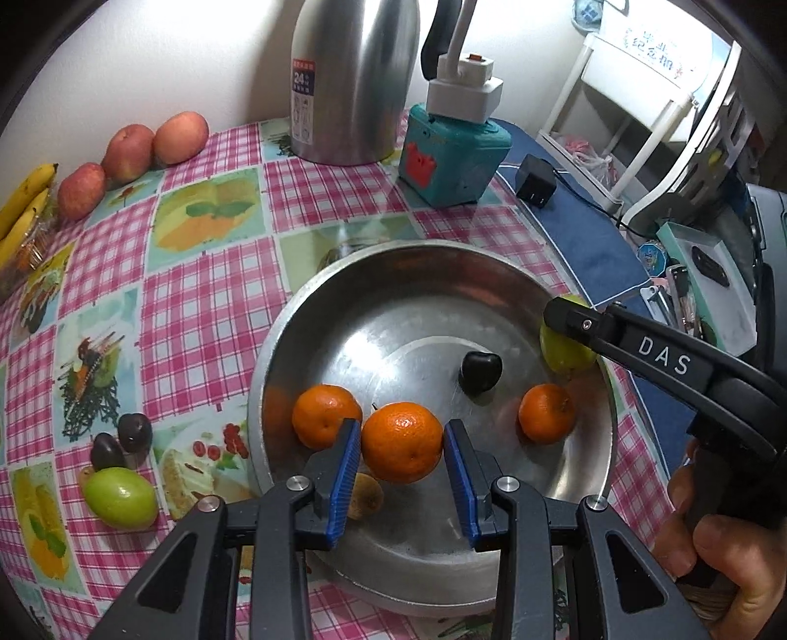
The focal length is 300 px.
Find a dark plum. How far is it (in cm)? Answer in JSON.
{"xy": [481, 372], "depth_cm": 17.8}
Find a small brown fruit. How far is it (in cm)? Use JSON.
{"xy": [365, 495], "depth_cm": 13.7}
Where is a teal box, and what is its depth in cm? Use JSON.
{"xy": [453, 158], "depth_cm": 20.6}
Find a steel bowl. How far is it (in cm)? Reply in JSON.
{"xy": [315, 315], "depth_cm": 16.9}
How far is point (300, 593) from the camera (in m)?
0.041
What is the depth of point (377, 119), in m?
0.234
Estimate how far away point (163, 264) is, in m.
0.186
